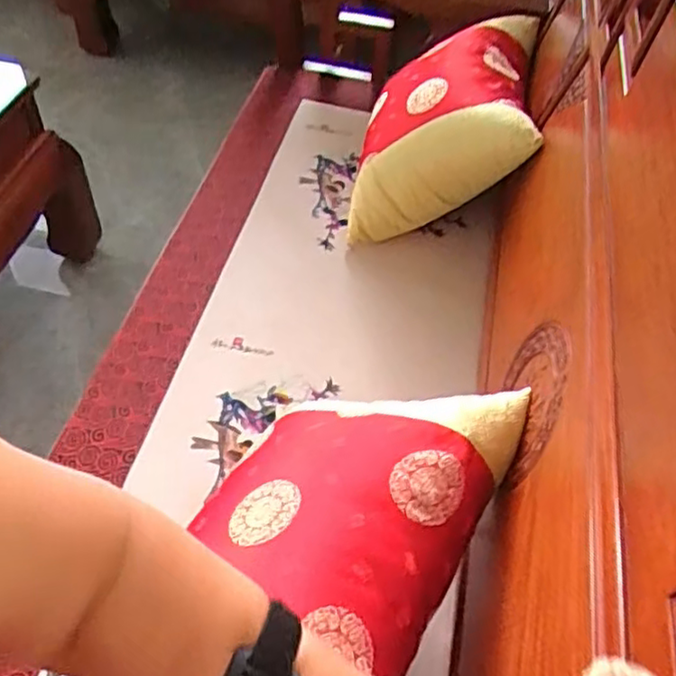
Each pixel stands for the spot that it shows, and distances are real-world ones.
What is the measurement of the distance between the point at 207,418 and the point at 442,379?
1.208 feet

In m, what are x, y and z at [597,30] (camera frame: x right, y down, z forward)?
(0.392, -0.464, 1.035)

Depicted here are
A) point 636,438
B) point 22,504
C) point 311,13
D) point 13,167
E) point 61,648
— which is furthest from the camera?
point 311,13

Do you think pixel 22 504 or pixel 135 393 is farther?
pixel 135 393

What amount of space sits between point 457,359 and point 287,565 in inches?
22.10

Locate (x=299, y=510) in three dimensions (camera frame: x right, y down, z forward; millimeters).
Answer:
(-38, 168, 670)

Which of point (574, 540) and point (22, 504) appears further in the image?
point (574, 540)

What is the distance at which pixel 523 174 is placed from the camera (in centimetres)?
117.0

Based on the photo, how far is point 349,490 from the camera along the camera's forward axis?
2.228 feet

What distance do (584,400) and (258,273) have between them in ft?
2.223

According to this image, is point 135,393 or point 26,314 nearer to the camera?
point 135,393

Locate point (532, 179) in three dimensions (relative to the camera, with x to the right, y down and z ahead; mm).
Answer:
(312, -255, 1100)

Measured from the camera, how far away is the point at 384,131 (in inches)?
49.91

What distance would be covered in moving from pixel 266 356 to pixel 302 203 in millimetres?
378

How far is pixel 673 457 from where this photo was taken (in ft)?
1.507

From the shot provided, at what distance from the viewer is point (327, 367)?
109.0 cm

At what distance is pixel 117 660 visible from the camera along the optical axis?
31.2cm

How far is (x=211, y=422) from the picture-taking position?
1005 mm

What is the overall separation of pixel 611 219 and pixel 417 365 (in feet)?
1.465

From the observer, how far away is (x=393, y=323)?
3.772 ft

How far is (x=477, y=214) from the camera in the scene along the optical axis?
4.171 ft

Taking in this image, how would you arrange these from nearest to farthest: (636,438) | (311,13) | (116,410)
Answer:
(636,438) → (116,410) → (311,13)

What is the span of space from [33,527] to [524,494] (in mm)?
530
